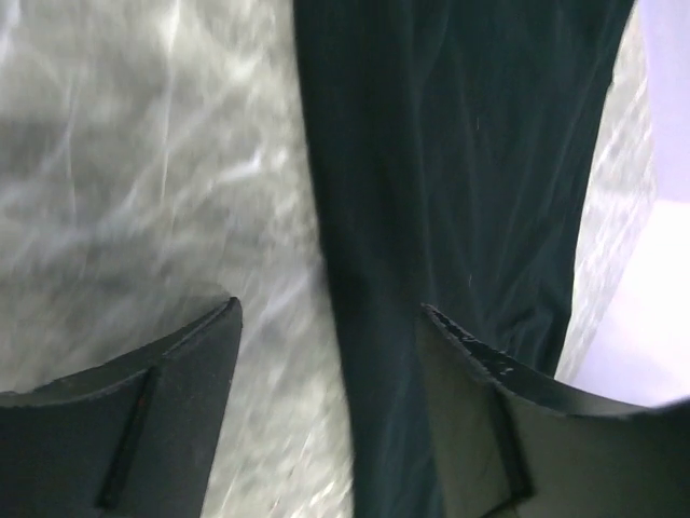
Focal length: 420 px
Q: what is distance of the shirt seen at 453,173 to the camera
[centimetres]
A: Maybe 20.7 cm.
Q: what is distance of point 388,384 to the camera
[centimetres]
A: Maybe 22.9 cm.
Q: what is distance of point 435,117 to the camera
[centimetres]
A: Maybe 18.5 cm.
